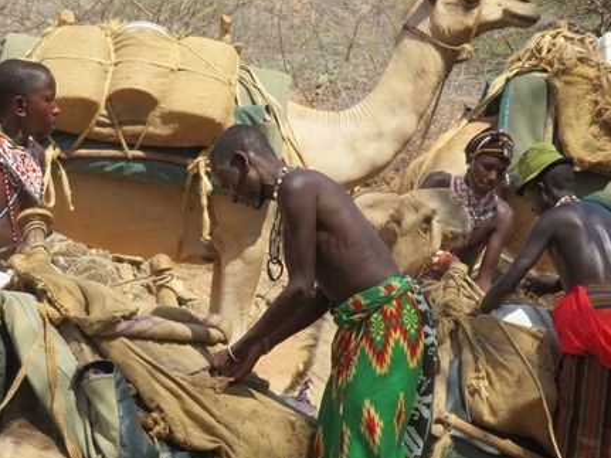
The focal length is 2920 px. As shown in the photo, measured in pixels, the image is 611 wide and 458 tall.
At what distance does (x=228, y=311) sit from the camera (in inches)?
629

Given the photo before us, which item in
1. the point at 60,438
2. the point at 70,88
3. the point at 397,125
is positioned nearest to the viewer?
the point at 60,438

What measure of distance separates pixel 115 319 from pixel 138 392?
24 cm

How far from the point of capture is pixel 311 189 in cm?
917

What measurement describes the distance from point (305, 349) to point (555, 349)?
1.04 metres

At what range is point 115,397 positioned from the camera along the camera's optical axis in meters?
8.33

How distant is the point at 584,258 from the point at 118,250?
5.09 m

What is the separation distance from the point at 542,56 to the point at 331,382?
313 inches

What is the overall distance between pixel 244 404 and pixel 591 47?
29.3 feet

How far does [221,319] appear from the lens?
9734mm

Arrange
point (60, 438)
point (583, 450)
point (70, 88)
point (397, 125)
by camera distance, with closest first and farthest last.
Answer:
1. point (60, 438)
2. point (583, 450)
3. point (70, 88)
4. point (397, 125)

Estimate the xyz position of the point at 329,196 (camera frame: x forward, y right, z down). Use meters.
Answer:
(9.23, 0.08, -0.10)

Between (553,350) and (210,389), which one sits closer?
(210,389)

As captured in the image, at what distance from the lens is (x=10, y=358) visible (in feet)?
27.6

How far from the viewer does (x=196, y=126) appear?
49.8 feet

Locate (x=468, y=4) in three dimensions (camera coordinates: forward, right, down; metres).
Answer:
(18.08, 1.00, -1.38)

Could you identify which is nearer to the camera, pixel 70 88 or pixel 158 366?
pixel 158 366

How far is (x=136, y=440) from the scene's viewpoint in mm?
8261

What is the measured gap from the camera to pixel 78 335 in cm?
873

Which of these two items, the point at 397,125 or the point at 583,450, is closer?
the point at 583,450

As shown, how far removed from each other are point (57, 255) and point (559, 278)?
10112 millimetres

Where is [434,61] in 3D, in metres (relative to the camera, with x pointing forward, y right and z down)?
(18.01, 0.79, -1.03)

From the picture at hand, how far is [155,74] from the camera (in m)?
15.1
